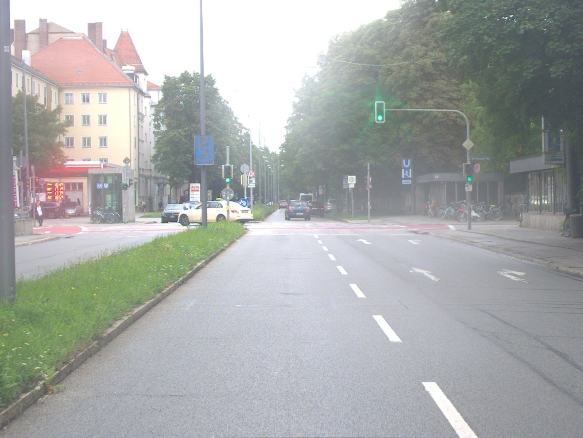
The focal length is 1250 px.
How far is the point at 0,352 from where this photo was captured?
8543 mm

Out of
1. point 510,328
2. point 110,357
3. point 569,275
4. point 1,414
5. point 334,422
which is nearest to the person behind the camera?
point 1,414

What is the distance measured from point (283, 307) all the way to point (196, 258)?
7.34 meters

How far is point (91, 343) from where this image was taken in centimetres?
1164

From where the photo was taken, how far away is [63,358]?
10295mm

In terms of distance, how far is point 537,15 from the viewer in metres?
28.1

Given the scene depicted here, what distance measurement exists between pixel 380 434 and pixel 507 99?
2698 cm

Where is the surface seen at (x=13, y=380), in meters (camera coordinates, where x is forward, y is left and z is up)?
(8.41, 1.87, -1.07)

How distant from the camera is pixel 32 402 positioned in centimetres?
881

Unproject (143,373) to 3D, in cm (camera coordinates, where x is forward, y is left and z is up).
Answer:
(1084, 128, -133)

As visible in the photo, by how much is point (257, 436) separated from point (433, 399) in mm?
1917

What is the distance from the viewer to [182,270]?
21.3 m

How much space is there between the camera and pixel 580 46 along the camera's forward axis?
27.9 metres

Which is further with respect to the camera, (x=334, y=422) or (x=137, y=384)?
(x=137, y=384)

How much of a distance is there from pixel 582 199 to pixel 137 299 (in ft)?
98.0

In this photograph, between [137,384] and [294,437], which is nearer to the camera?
[294,437]

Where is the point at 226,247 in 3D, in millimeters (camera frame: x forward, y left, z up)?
(32918, 1710, -737)

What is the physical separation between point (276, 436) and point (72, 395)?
2.20 metres

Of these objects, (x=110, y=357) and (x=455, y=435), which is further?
(x=110, y=357)

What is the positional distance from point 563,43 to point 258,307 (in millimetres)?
13325

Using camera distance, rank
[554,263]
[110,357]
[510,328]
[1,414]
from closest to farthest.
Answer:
[1,414] < [110,357] < [510,328] < [554,263]

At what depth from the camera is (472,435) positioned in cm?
796

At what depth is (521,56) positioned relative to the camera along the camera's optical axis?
30028 millimetres
